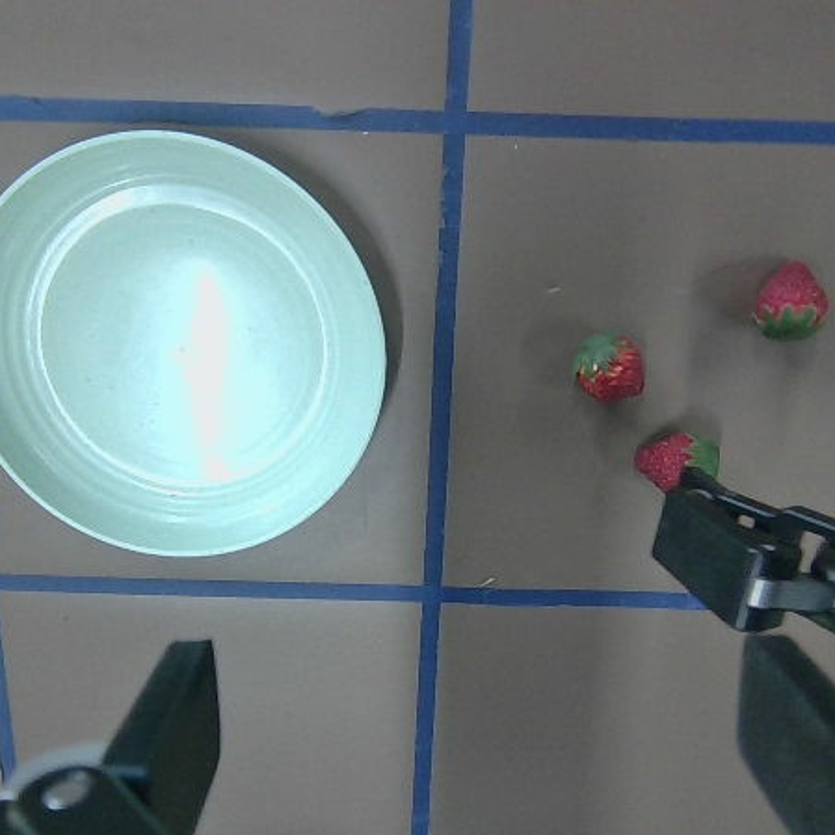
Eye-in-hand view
how much further does the gripper need to advance to be level with the plate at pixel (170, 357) -> approximately 0.270 meters
distance from fingertips to the strawberry at pixel (609, 363)? -> approximately 0.265 meters
left shift needed to align gripper with the plate? -> yes
Relative to the claw's center line in the wrist camera, how far up or down is the plate? -> up by 0.025 meters
